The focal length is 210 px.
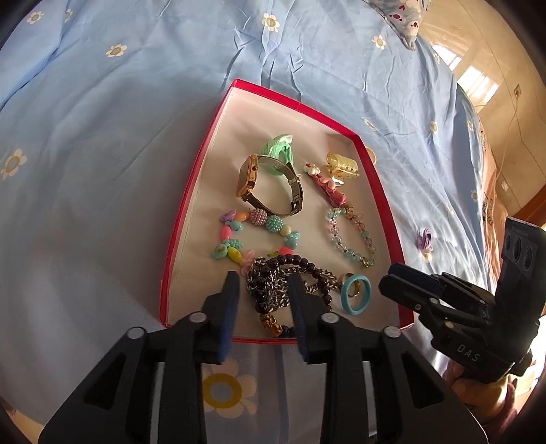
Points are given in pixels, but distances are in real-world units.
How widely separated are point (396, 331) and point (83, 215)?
0.662 feet

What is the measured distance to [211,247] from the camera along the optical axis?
0.468 feet

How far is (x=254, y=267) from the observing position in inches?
5.50

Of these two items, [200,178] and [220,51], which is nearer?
[200,178]

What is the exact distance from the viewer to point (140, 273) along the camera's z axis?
11.6 centimetres

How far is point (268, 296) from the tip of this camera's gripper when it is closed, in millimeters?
12

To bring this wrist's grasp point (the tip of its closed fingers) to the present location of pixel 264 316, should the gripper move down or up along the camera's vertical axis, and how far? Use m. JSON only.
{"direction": "down", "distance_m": 0.023}

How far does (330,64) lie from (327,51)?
0.121 ft

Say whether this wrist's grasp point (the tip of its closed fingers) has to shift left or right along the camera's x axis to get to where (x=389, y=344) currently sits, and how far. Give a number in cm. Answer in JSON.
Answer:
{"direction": "right", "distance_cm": 4.7}

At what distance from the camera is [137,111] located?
0.627 ft

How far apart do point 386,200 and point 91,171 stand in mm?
314

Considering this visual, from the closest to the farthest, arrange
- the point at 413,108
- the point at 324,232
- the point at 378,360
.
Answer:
the point at 378,360 < the point at 324,232 < the point at 413,108

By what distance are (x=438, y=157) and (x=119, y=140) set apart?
2.694 ft

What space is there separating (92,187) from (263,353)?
7.15 inches

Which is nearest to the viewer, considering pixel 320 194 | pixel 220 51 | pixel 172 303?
pixel 172 303

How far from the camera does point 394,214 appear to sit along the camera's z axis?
0.27 meters

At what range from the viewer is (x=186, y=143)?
181 mm

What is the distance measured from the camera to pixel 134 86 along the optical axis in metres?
0.21

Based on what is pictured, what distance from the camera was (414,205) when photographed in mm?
313

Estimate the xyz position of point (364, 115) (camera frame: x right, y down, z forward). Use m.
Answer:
(0.248, -0.265, 0.420)

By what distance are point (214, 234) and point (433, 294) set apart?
172mm

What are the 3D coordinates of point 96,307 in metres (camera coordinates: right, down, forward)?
(-0.108, 0.054, 0.096)

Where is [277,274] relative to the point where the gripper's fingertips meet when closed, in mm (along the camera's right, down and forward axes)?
(10, -1, 12)

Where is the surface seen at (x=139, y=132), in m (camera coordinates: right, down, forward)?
(-0.125, -0.094, 0.172)

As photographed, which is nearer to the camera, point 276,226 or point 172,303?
point 172,303

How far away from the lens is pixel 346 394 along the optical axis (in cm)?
4.1

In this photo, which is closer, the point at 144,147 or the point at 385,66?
the point at 144,147
